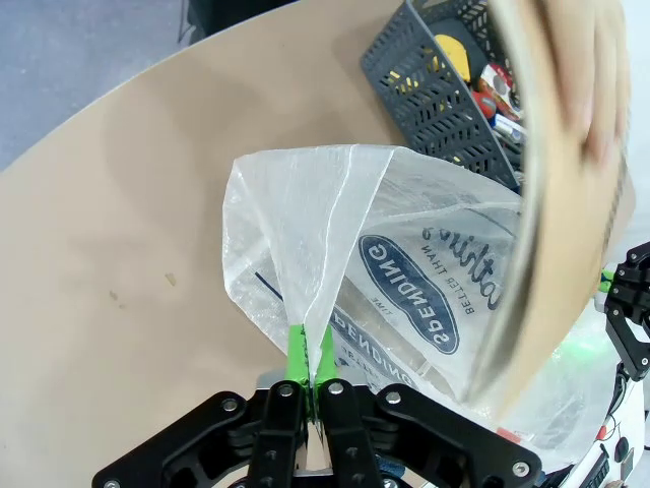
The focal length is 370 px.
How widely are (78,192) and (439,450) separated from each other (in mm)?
352

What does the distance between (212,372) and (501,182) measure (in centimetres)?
32.6

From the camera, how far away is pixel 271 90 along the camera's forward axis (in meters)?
0.354

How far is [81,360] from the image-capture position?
0.959 ft

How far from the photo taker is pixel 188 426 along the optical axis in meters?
0.086

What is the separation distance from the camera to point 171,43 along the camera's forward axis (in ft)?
3.679

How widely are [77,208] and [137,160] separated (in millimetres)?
75

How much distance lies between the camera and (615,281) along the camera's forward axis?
227 millimetres

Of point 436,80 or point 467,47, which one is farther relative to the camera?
point 467,47

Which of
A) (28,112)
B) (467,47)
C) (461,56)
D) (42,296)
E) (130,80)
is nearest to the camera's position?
(42,296)

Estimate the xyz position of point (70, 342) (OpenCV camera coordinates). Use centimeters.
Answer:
(-24.6, 9.0, 28.9)

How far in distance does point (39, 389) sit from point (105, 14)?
4.575 ft

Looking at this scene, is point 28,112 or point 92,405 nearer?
point 92,405

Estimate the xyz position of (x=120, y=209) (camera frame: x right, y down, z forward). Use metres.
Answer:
(-0.191, -0.037, 0.307)

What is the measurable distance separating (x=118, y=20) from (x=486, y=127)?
141.5cm

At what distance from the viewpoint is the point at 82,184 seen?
29.3 cm

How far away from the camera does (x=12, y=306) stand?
0.875 ft

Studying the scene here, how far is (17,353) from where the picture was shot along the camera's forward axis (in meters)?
0.267

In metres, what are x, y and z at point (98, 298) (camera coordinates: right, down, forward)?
(-0.213, 0.046, 0.300)

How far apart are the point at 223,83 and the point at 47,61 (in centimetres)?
124.1

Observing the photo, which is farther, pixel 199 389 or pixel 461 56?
pixel 461 56

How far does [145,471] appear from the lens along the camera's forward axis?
69 millimetres

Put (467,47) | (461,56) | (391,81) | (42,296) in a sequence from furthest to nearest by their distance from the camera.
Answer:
(467,47) > (461,56) > (391,81) > (42,296)
